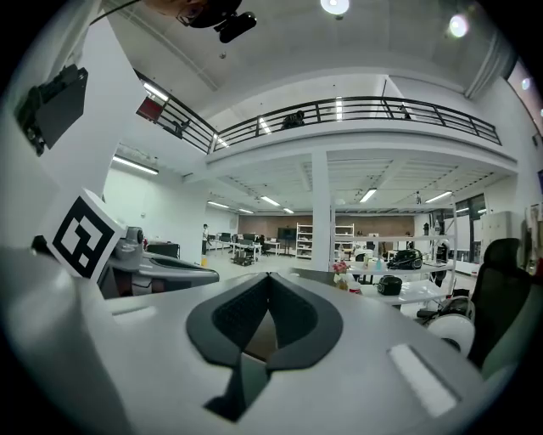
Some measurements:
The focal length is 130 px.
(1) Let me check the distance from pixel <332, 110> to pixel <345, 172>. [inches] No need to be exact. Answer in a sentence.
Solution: distance from pixel <332, 110> to pixel <345, 172> is roughly 52in
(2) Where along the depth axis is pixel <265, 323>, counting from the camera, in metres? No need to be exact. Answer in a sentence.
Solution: From where the picture was taken, pixel <265, 323> is about 0.49m away.
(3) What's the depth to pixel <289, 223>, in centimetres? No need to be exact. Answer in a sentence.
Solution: The camera sees pixel <289, 223> at a depth of 547cm.
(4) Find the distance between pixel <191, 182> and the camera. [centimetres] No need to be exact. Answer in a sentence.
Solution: The distance between the lens and pixel <191, 182> is 302cm.
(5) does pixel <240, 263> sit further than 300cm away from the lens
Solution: Yes
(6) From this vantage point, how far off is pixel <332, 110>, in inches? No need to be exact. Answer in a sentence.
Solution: The range from the camera to pixel <332, 110> is 72in.
